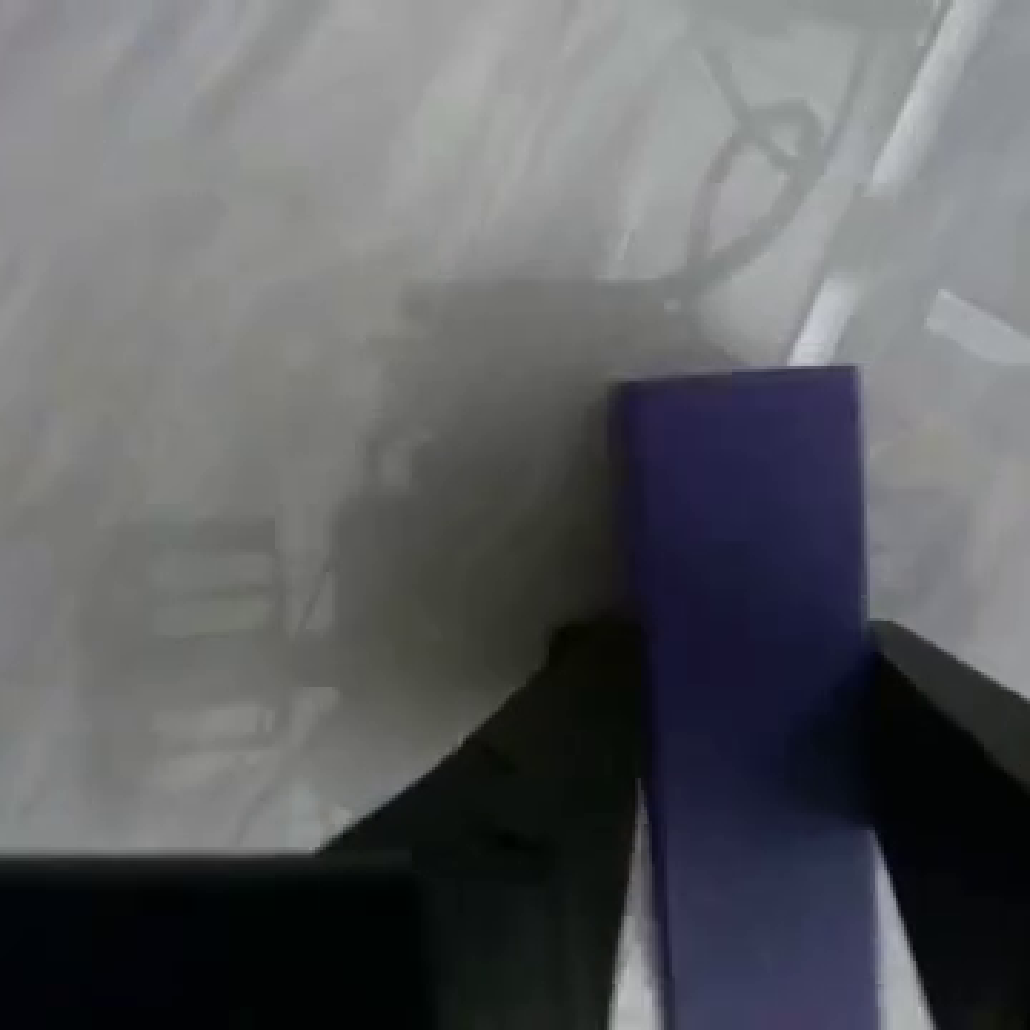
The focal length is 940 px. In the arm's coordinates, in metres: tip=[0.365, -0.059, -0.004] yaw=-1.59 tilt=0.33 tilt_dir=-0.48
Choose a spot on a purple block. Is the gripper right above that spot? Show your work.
Purple block: pixel (742, 573)
Spot straight below the gripper: (729, 675)
Error right in the image ≈ -0.002 m
Error up in the image ≈ 0.014 m
Image right, in the arm's axes = (cos(yaw), sin(yaw)) = (cos(-1.59), sin(-1.59)) = (-0.019, -1.000)
Image up, in the arm's axes = (-sin(yaw), cos(yaw)) = (1.000, -0.019)
Move = error right · image right + error up · image up = -0.002 · (-0.019, -1.000) + 0.014 · (1.000, -0.019) = (0.014, 0.002) m
Target = tip + move = (0.365, -0.059) + (0.014, 0.002) = (0.379, -0.057) m
Distance to move = √(0.014² + 0.002²) = 0.014 m
Lined up (within 0.02 m)? 0.014 < 0.02, so yes
